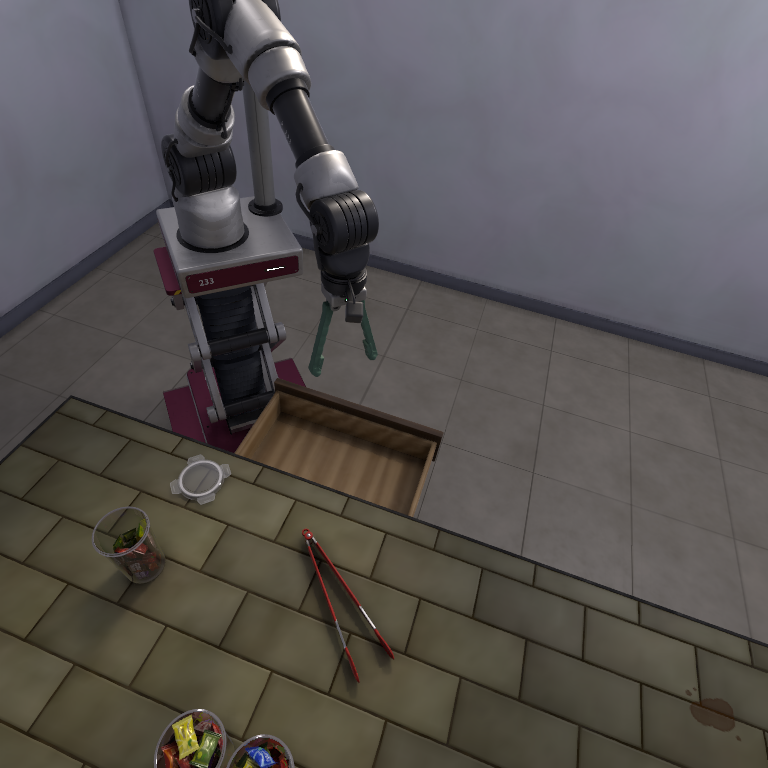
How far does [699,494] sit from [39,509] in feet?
7.471

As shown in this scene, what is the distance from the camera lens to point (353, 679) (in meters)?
0.794

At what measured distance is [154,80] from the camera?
8.286 ft

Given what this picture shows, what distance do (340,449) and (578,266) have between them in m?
1.830

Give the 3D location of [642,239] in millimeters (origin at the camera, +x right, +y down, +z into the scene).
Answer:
(1230, -688, 2279)

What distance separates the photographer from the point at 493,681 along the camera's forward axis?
81.0 centimetres

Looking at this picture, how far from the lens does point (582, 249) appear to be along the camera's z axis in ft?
7.895

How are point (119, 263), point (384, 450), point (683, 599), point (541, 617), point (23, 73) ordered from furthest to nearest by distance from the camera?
1. point (119, 263)
2. point (23, 73)
3. point (683, 599)
4. point (384, 450)
5. point (541, 617)

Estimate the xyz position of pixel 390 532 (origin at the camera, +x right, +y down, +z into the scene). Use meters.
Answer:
(0.013, 0.301, 0.970)

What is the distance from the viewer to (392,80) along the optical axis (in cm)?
215.6

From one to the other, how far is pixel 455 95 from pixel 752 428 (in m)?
2.079

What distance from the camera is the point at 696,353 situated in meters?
2.584

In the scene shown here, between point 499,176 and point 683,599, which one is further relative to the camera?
point 499,176

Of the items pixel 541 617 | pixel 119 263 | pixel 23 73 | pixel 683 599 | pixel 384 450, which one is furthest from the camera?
pixel 119 263

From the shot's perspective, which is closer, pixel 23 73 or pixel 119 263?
pixel 23 73

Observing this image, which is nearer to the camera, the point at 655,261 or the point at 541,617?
the point at 541,617

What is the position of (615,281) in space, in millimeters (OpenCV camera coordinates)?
(1192, -528, 2466)

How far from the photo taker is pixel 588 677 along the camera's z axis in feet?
2.713

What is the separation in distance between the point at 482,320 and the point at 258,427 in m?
1.745

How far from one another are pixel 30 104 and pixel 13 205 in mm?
433

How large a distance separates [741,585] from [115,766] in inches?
79.40

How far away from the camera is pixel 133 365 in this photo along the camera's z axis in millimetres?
2200

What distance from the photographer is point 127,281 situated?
2.593 meters
